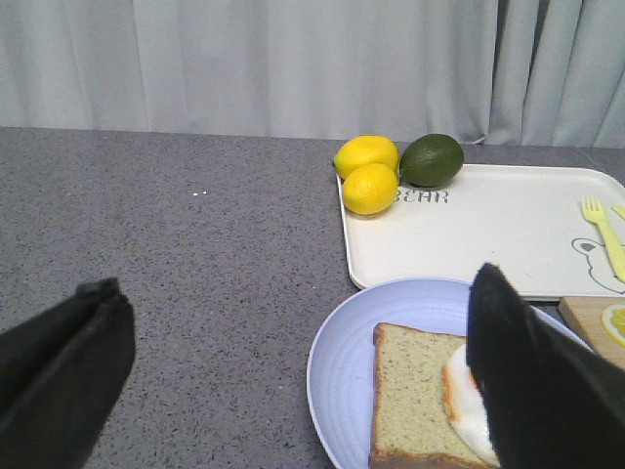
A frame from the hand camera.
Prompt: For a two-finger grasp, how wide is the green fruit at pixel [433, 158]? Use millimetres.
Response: approx. 78mm

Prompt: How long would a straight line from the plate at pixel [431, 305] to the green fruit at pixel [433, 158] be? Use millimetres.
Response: approx. 230mm

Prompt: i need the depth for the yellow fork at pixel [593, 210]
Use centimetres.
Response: approx. 59.8cm

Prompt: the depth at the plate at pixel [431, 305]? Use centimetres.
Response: approx. 42.7cm

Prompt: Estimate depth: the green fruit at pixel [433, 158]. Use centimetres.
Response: approx. 59.6cm

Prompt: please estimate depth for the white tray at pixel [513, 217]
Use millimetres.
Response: approx. 586mm

